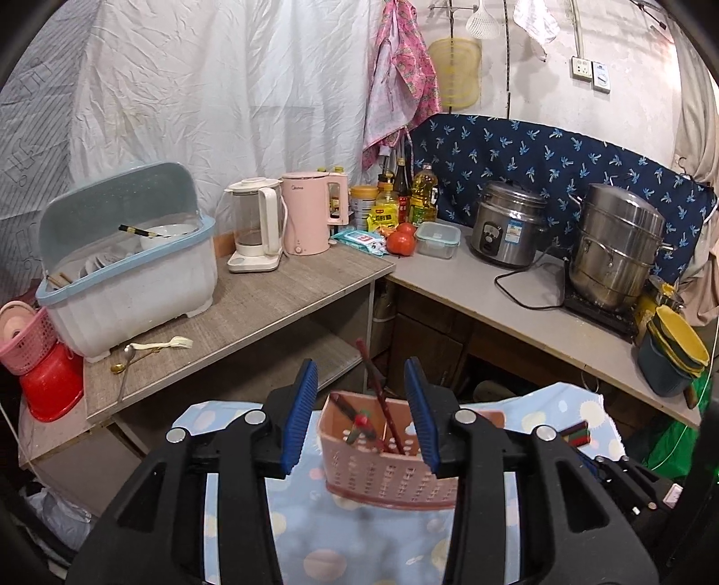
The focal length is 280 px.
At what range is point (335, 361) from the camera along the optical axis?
910 millimetres

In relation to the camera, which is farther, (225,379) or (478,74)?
(478,74)

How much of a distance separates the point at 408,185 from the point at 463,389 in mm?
847

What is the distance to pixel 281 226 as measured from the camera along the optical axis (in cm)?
68.3

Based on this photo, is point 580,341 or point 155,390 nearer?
point 155,390

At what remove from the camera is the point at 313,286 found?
638 mm

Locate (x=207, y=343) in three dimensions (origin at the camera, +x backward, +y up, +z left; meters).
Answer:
(-0.446, -0.093, 0.279)

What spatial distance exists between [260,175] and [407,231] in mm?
514

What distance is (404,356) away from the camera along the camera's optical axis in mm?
1018

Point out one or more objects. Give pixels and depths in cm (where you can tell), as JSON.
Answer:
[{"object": "steel steamer pot", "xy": [616, 252]}, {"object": "rice cooker", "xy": [508, 230], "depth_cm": 76.2}, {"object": "pink perforated utensil basket", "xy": [387, 468], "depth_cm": 22.3}, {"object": "lidded dish box", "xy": [126, 279], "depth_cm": 34.5}, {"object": "dark red chopstick", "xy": [386, 411], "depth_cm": 26.5}, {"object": "red basin", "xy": [50, 383]}]

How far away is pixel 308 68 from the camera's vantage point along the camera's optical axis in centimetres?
70.6

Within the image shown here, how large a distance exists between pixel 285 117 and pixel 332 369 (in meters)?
0.841

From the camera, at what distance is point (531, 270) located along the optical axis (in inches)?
33.29

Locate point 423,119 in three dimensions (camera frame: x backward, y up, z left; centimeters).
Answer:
(-106.3, 78.8, -29.3)

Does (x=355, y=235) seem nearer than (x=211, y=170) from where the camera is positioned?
No

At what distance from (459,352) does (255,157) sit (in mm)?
876

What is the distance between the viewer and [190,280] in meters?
0.455

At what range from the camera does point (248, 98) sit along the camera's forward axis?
0.588m
